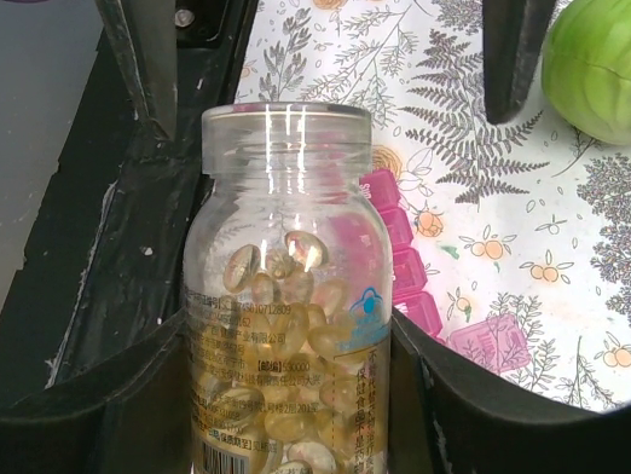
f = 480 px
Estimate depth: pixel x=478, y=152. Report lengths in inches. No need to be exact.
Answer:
13
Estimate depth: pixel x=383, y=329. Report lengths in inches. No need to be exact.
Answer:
4
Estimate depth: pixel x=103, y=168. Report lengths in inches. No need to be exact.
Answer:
14
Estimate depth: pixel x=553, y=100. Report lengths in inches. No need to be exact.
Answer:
12
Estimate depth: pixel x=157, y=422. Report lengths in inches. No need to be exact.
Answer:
4
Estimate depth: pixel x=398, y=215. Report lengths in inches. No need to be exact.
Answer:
12
